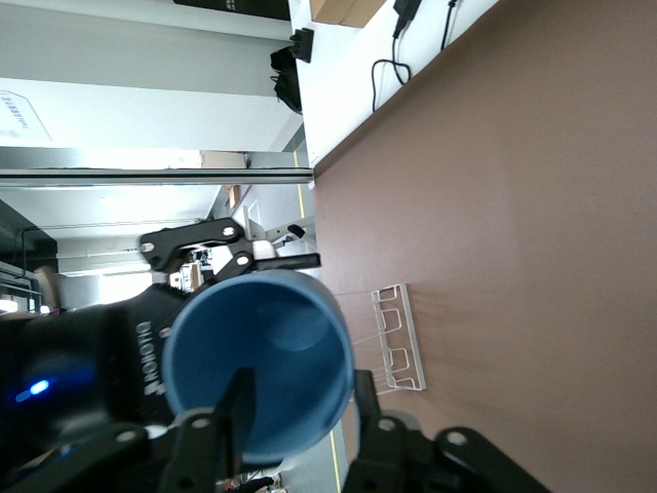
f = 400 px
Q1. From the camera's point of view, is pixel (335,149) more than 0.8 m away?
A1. Yes.

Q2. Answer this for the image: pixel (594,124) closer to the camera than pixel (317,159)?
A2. Yes.

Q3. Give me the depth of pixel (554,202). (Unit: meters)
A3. Roughly 0.546 m.

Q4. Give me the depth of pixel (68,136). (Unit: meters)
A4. Roughly 2.860 m.

